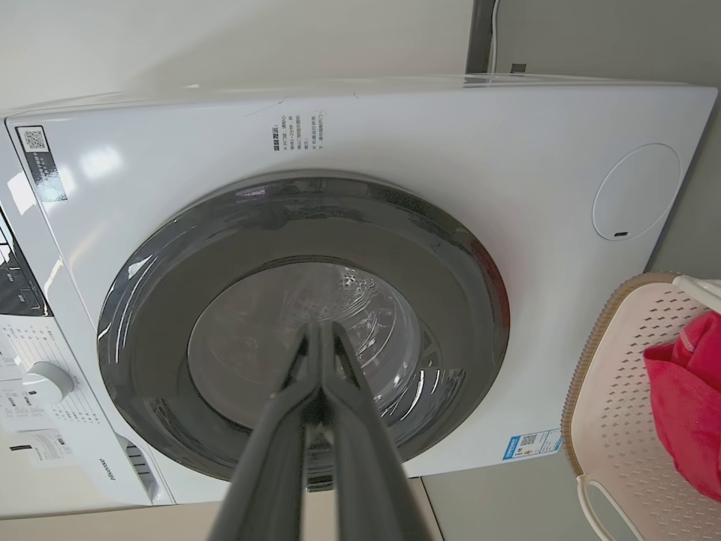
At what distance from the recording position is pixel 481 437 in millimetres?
606

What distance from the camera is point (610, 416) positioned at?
0.47 metres

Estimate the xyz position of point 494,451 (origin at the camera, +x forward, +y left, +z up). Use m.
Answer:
(0.636, -0.222, -0.303)

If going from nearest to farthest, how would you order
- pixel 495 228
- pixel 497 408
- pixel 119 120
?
1. pixel 119 120
2. pixel 495 228
3. pixel 497 408

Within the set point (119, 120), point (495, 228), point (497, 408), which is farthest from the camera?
point (497, 408)

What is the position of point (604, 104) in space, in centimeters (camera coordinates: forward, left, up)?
(35.7, -22.4, 15.3)

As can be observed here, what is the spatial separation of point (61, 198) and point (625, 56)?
63.8 cm

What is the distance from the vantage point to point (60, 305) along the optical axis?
348mm

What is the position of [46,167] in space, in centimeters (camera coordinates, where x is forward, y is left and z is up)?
(28.7, 27.7, 9.1)

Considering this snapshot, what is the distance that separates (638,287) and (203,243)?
1.350ft

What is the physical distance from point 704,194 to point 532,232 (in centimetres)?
18.8

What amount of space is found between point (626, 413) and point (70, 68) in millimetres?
951

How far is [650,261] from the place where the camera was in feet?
1.53

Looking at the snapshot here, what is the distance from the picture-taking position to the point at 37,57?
525 millimetres

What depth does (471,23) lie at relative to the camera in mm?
643

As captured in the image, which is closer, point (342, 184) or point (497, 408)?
point (342, 184)

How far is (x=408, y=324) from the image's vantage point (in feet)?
1.53

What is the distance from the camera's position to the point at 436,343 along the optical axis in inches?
17.87

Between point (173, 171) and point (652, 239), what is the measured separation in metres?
0.52

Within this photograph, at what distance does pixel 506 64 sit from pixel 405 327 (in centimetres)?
50.8

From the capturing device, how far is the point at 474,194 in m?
0.38

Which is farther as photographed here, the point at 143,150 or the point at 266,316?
the point at 266,316

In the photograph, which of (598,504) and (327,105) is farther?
(598,504)
